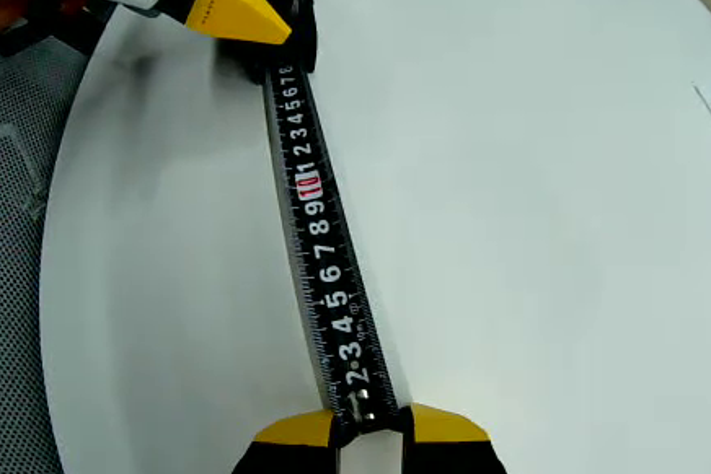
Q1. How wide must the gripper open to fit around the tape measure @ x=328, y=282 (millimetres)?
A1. About 23 mm

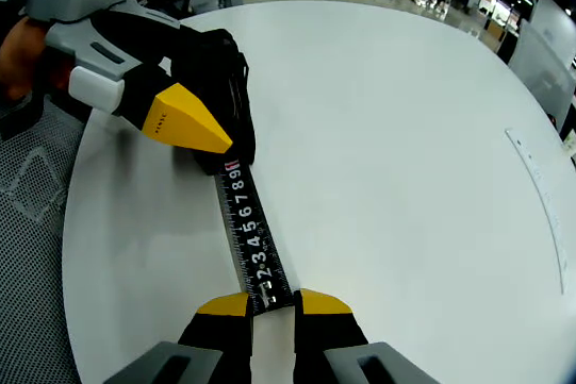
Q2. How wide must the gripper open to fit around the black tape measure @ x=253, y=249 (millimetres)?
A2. About 23 mm

